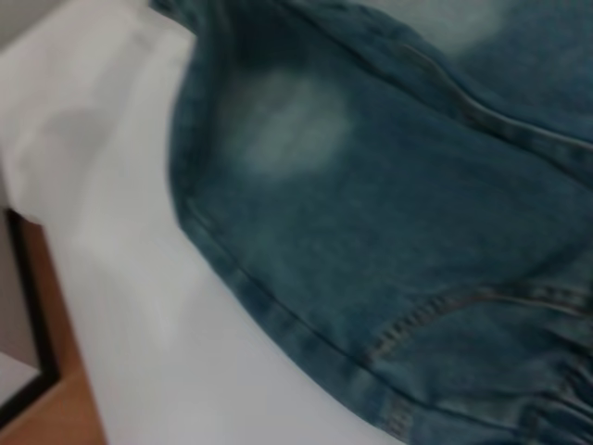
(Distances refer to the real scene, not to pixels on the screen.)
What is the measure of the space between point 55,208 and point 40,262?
2.37 inches

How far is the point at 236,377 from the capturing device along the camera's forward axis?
12.29 inches

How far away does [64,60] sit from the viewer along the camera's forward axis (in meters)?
0.68

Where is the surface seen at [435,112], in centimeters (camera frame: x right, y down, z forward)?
(8.0, -6.7, 33.7)

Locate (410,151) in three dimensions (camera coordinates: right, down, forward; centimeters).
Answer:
(6.4, -4.4, 33.7)

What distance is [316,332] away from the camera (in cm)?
30.2

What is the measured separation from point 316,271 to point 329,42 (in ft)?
0.62

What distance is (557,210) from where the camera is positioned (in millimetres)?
270

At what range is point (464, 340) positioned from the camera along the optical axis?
264 mm

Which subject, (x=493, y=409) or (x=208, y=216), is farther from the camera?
(x=208, y=216)

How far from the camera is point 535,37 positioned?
1.149 ft

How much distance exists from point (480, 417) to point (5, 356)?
29.4cm

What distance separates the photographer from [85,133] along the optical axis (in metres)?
0.55

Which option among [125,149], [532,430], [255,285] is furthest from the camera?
[125,149]

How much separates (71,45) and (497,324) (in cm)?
62.8

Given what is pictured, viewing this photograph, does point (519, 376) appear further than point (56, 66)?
No

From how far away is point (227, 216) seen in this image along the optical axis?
0.39m

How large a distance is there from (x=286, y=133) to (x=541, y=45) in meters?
0.17

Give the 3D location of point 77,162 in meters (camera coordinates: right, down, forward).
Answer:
(-0.210, -0.057, 0.527)

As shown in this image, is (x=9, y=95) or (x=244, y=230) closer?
(x=244, y=230)

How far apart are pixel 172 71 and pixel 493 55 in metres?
0.31

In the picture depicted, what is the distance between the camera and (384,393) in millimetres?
267

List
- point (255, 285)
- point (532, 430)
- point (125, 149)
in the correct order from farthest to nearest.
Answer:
point (125, 149), point (255, 285), point (532, 430)
